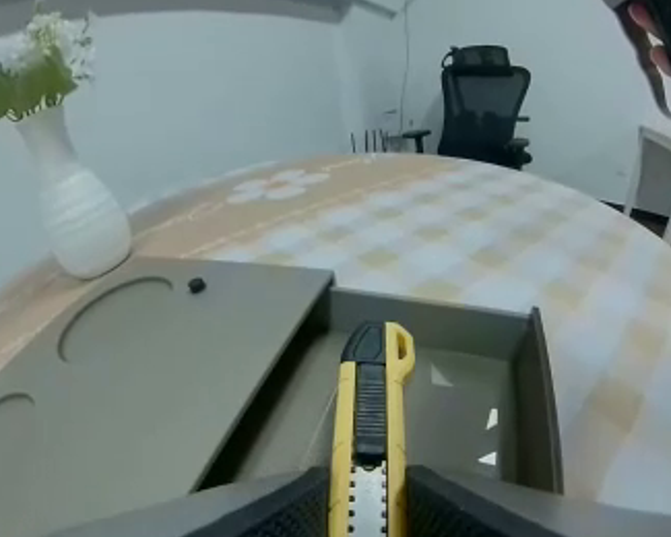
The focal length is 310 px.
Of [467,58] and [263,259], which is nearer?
[263,259]

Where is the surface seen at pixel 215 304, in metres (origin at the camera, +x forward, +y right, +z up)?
(0.165, -0.065, -0.019)

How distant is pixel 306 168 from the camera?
60.5cm

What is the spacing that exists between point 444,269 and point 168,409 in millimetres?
213

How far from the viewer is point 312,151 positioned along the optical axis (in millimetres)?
1813

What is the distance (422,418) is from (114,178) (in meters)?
1.204

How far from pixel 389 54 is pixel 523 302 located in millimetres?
2669

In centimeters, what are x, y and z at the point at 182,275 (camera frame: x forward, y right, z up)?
(19.9, -10.2, -0.3)

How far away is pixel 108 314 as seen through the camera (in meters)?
0.174

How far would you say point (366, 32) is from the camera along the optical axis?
1.948 m

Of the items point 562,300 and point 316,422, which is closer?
point 316,422

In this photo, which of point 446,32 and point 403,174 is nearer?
point 403,174

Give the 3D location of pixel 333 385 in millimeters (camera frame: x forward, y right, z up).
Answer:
(155, -2, -61)

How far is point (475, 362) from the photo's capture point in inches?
6.09

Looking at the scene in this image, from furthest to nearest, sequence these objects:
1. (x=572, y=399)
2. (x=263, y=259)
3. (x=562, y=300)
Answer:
(x=263, y=259) → (x=562, y=300) → (x=572, y=399)

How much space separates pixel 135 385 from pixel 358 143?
2.271 metres

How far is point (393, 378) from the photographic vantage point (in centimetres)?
12.1

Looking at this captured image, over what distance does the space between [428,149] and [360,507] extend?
269.4cm

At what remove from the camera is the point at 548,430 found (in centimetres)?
8.5

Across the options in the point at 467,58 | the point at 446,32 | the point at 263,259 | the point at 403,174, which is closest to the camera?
the point at 263,259

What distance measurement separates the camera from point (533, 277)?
8.63 inches

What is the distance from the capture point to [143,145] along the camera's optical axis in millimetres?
1019

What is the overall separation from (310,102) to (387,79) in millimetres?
945
